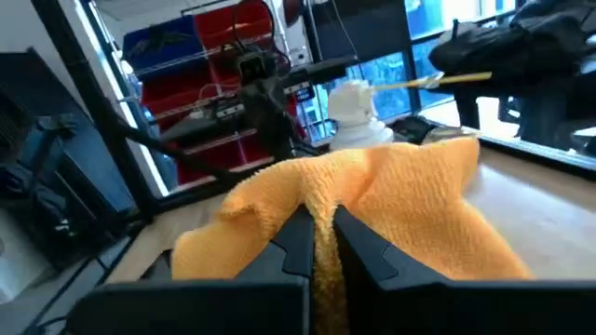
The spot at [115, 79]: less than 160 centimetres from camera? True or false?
false

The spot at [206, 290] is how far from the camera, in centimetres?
About 3.5 centimetres from the camera.

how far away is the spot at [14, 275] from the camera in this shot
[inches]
Estimated at 95.9 inches.

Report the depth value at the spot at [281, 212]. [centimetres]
10.0 centimetres.

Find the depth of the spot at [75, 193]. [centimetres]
That's 248.6 centimetres.

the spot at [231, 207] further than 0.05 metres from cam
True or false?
true

